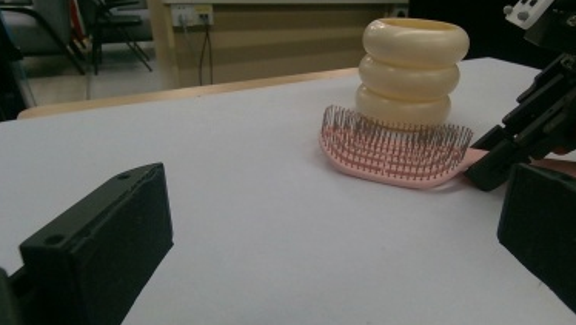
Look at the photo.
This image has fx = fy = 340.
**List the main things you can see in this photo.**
Hairbrush, ringed container, table, gripper fingers, chairs, wall outlets.

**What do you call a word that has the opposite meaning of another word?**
A word with the opposite meaning of another is called an antonym.

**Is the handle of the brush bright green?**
No, it's pink.

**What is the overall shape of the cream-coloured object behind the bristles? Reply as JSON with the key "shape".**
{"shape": "stacked rounded rings"}

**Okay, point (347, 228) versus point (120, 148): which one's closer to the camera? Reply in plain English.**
It's point (347, 228).

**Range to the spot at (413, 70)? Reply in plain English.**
31.3 cm, roughly.

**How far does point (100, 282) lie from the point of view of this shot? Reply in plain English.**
The depth is 6.3 cm.

